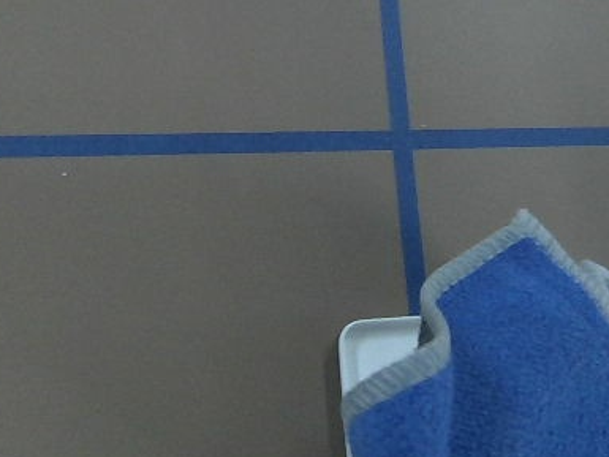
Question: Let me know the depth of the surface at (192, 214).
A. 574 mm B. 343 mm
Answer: B

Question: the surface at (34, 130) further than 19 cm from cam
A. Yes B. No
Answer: A

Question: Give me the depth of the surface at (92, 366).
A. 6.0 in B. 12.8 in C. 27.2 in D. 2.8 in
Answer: B

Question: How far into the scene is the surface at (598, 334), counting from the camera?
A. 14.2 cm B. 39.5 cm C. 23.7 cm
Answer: C

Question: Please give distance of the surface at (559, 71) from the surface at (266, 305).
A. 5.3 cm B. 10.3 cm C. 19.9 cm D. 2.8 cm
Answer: C

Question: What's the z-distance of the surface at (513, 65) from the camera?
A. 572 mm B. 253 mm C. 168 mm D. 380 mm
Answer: D

